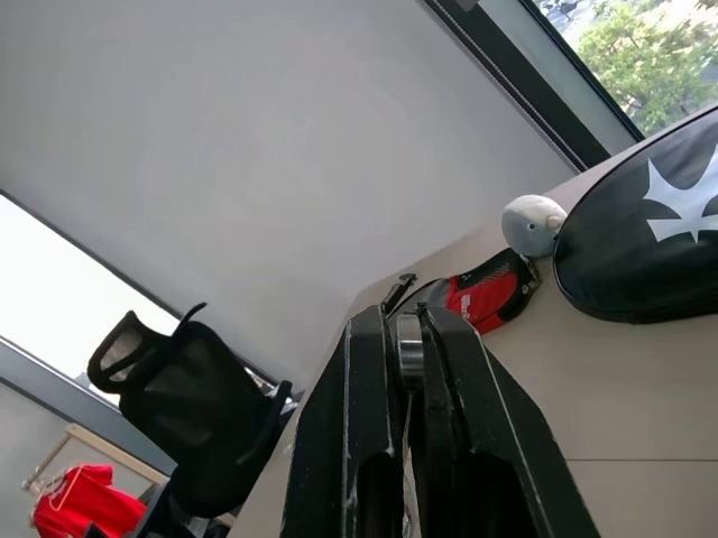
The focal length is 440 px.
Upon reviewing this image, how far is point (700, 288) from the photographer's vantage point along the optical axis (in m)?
0.300

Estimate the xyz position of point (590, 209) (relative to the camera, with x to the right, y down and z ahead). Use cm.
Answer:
(24.8, -6.2, 46.3)

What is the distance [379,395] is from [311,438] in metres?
0.012

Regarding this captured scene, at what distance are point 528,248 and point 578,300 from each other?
0.117 m

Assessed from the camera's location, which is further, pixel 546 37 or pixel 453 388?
pixel 546 37

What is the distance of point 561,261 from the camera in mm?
443

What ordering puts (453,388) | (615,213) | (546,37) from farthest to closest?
(546,37), (615,213), (453,388)

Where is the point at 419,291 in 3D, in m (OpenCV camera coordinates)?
(0.098, 0.036, 0.675)

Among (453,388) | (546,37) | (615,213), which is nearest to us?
(453,388)

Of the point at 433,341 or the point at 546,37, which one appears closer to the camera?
the point at 433,341

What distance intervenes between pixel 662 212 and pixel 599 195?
99mm

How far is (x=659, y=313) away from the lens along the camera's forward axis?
32.6cm

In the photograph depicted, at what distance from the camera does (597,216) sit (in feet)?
1.453

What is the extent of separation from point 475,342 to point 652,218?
386mm

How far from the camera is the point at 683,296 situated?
1.008 ft

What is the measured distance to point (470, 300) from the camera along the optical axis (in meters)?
0.532

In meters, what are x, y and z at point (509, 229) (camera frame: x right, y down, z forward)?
(0.176, -0.044, 0.502)

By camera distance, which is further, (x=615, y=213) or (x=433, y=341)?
(x=615, y=213)

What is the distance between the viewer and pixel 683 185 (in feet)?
1.229

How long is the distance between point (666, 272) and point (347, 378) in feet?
1.141

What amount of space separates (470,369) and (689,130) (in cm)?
48.5

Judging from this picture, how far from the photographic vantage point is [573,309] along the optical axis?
401 mm

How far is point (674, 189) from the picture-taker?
37.8cm
